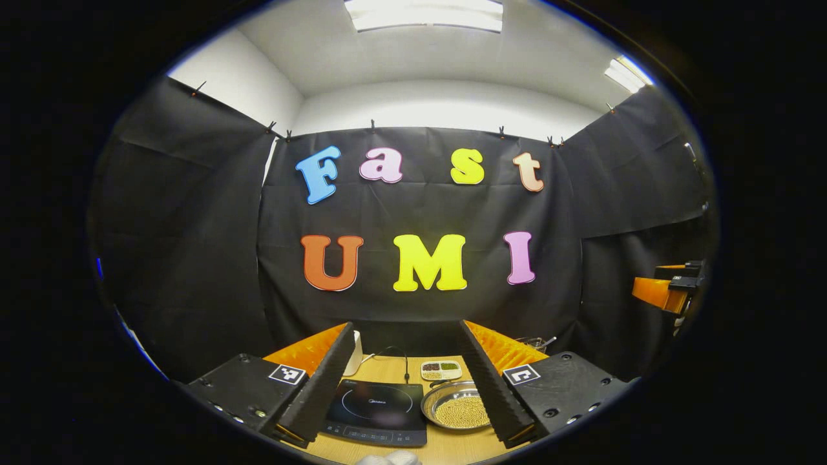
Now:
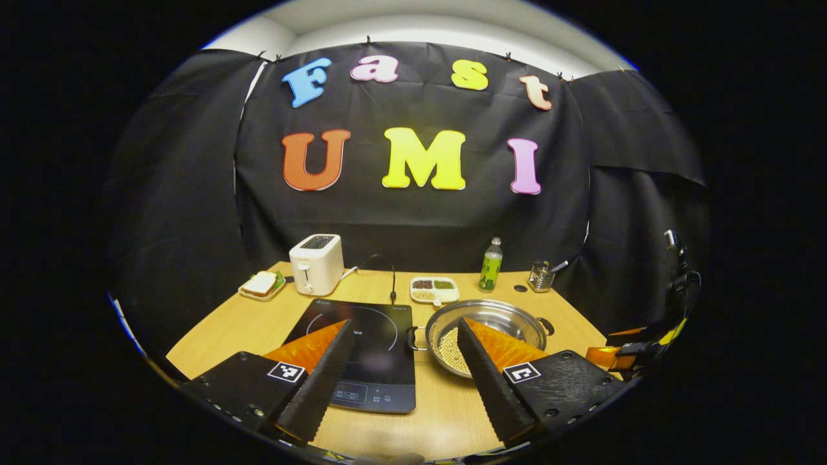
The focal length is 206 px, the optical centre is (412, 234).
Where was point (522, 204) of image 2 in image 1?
[519, 292]
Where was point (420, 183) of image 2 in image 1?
[427, 287]
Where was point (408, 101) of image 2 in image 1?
[413, 204]
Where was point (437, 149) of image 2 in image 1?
[441, 254]
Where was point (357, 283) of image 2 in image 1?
[375, 366]
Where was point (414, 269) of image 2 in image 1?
[423, 355]
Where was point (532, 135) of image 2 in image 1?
[525, 224]
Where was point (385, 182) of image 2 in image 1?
[396, 287]
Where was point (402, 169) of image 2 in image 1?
[410, 275]
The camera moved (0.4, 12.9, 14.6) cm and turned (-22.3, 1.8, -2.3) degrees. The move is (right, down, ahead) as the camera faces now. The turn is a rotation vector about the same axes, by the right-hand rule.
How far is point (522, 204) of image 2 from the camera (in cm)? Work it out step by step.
Same point in image 1: (519, 292)
Lens distortion: too large to triangulate
Estimated depth ≈ 82.2 cm
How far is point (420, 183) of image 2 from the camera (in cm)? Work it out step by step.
Same point in image 1: (427, 287)
Lens distortion: too large to triangulate
Estimated depth ≈ 80.7 cm
